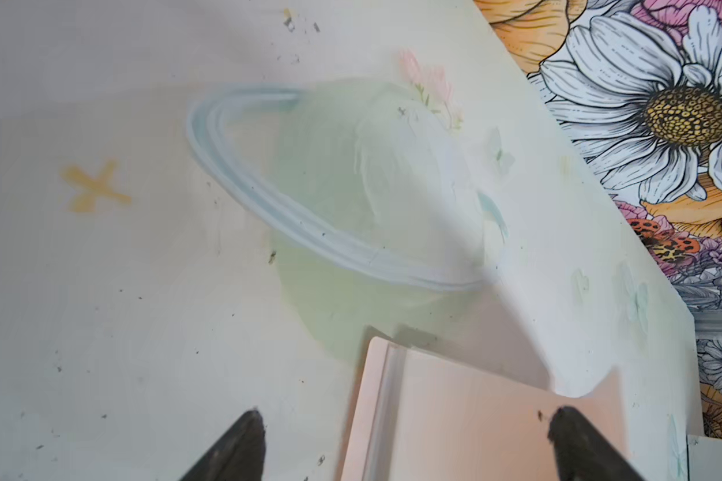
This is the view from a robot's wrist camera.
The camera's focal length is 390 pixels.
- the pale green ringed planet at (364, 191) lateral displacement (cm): left: 3
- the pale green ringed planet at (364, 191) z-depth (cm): 25
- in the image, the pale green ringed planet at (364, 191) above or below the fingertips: above
